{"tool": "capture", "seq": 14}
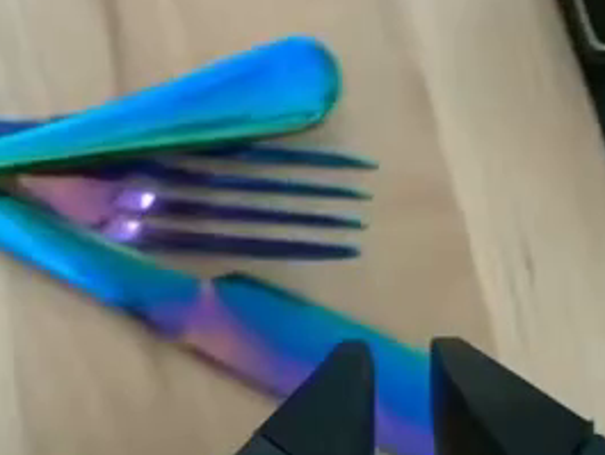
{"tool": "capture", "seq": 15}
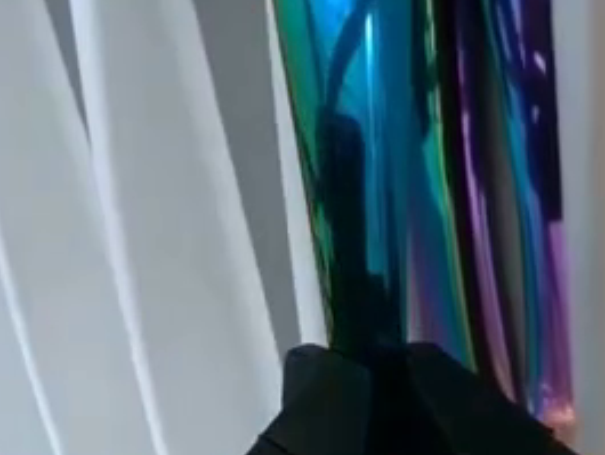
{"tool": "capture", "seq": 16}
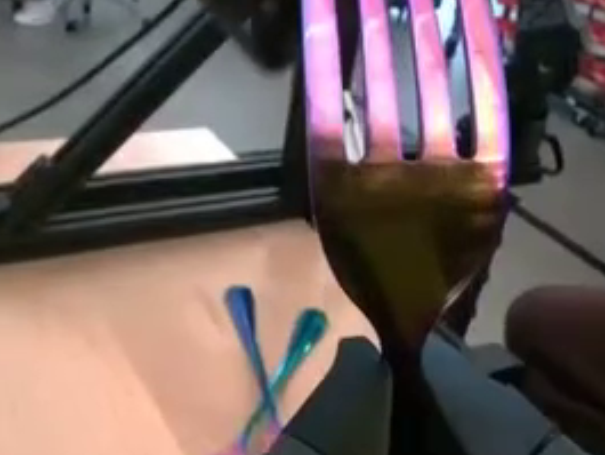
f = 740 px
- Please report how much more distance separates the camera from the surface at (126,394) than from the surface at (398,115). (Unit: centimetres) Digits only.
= 29.9
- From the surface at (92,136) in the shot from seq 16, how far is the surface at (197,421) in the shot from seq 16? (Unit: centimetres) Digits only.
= 19.6
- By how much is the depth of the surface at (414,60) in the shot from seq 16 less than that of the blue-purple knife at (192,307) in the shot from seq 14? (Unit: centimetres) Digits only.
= 4.2
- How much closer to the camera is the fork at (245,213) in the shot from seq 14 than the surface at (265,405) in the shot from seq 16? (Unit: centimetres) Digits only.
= 25.1
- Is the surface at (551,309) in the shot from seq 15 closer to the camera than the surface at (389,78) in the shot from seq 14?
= yes
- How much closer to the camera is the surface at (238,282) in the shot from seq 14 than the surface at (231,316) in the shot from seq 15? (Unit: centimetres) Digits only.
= 5.7
